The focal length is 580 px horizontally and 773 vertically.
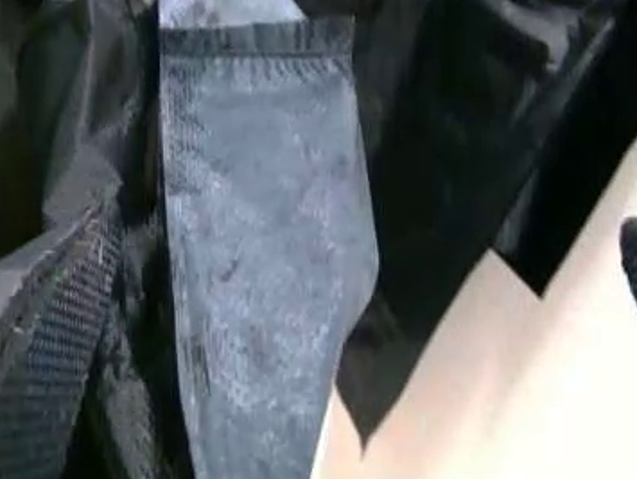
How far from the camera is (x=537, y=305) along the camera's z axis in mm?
397

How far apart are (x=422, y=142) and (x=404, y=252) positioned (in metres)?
0.056

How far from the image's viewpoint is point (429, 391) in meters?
0.422

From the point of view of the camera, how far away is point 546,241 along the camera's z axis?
0.377 m

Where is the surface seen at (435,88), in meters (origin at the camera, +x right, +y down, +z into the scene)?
(0.077, -0.076, 0.391)

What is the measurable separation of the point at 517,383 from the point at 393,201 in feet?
0.407

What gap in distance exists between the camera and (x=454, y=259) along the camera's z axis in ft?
1.188

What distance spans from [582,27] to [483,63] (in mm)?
58

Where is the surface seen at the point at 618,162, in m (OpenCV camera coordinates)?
(0.184, -0.036, 0.363)

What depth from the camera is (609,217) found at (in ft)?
1.250

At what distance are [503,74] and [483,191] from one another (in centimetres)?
5.5

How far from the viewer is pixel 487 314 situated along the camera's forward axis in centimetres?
41.0

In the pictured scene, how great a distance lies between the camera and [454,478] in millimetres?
414

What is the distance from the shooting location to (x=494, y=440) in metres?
0.405

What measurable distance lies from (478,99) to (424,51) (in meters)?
0.057

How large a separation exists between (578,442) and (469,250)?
125 millimetres

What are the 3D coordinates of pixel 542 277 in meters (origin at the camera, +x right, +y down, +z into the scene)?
(0.145, 0.018, 0.385)

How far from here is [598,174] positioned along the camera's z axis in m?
0.364
